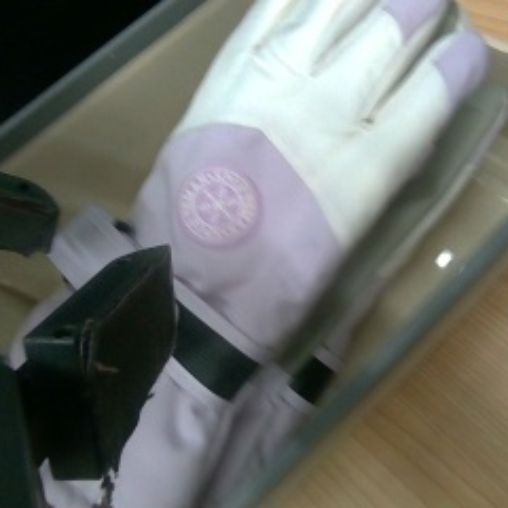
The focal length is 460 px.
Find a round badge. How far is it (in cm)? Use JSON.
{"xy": [216, 202], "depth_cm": 16.9}
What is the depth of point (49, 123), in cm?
21.5
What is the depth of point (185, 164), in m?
0.174
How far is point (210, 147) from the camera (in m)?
0.173
